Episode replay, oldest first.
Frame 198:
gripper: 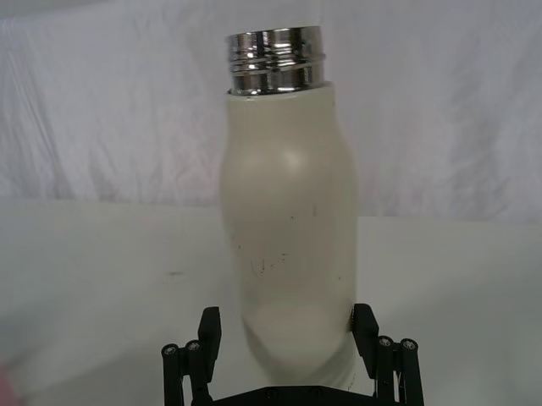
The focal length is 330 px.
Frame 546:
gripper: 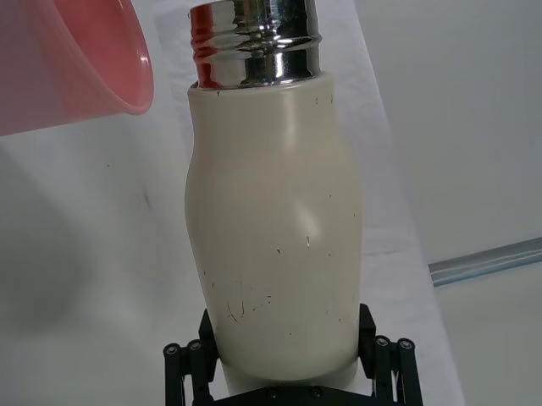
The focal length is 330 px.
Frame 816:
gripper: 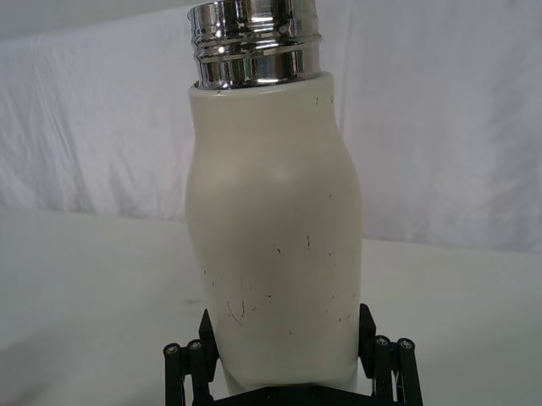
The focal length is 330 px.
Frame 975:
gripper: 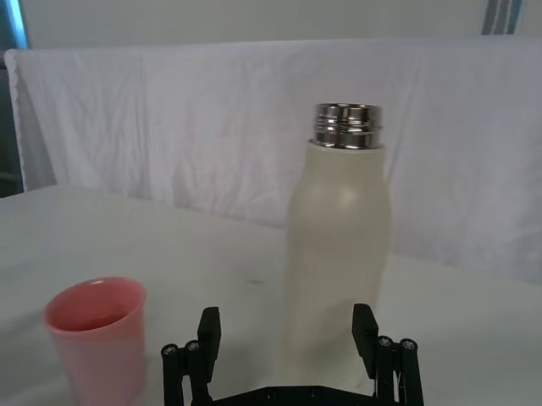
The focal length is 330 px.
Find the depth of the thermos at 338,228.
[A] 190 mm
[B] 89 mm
[A] 190 mm

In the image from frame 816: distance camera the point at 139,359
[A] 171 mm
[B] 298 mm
[B] 298 mm

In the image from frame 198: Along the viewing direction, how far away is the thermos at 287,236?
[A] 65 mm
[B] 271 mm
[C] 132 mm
[C] 132 mm

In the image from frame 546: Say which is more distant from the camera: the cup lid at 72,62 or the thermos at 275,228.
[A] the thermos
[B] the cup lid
[A] the thermos

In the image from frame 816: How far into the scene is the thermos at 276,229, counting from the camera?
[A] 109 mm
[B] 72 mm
[A] 109 mm

